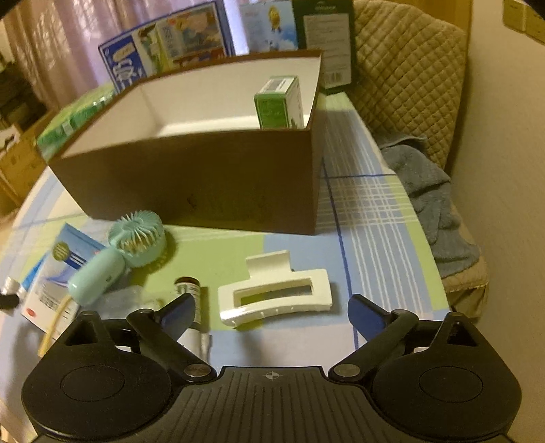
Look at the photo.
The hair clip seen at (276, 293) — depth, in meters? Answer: approximately 0.202 meters
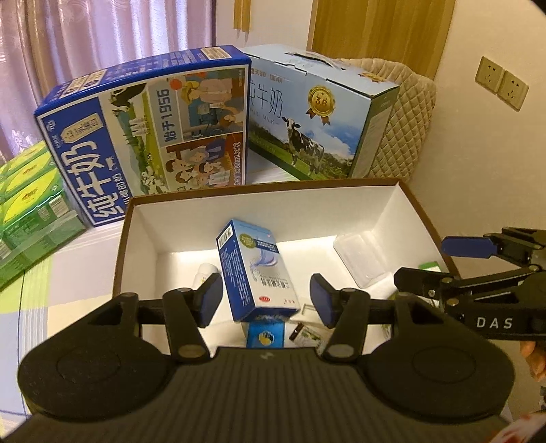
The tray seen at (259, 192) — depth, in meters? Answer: approximately 0.283 meters
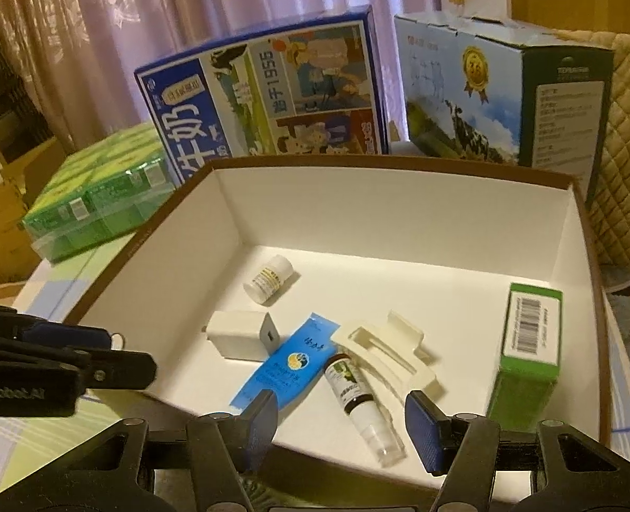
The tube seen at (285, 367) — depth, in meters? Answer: approximately 0.308 meters
